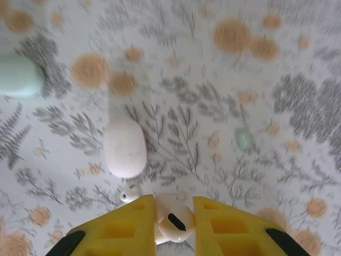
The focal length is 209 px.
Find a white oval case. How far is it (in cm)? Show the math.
Position in the image: (125, 147)
Edges: (119, 119), (130, 177)
Apparent span = √((130 − 119)² + (177 − 119)²) = 59 px
Physical span ≈ 5.8 cm
Depth = focal length × physical span / apparent span = 209 × 5.8 / 59 = 20.5 cm
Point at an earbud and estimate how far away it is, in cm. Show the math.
Position in the image: (173, 220)
Edges: (174, 199), (175, 242)
Apparent span = √((175 − 174)² + (242 − 199)²) = 43 px
Physical span ≈ 1.7 cm
Depth = focal length × physical span / apparent span = 209 × 1.7 / 43 = 8.3 cm
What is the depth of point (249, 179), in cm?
22.2
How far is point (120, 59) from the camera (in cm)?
24.1
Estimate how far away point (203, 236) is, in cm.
6.1
